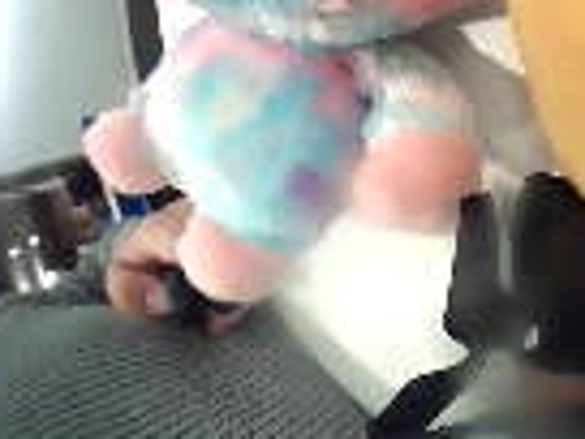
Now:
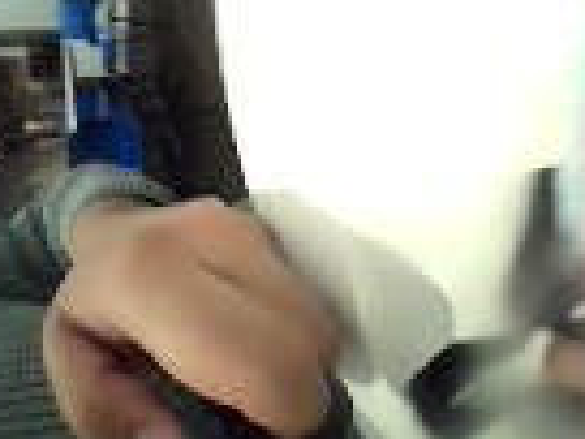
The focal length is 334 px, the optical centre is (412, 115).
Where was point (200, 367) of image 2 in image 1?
[166, 252]
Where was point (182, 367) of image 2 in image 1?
[160, 255]
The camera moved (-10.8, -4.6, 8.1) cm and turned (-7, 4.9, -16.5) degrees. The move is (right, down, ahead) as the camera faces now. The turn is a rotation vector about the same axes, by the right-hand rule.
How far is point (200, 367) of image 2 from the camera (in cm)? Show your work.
In image 1: (166, 252)
Lens distortion: too large to triangulate
Depth by eye ~ 5.8 cm
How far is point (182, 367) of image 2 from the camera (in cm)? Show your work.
In image 1: (160, 255)
Lens distortion: too large to triangulate
Depth by eye ~ 5.7 cm
